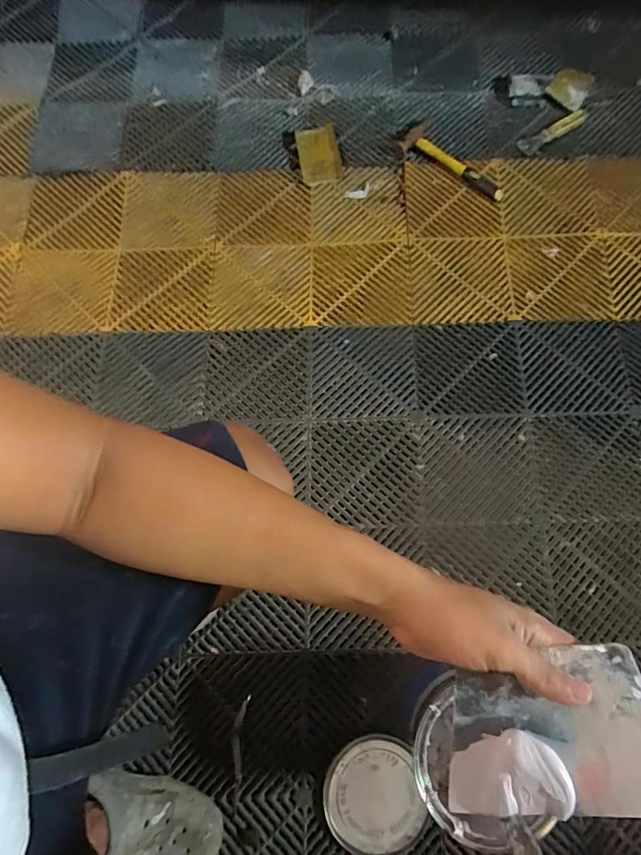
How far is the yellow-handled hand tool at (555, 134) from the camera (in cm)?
93.5
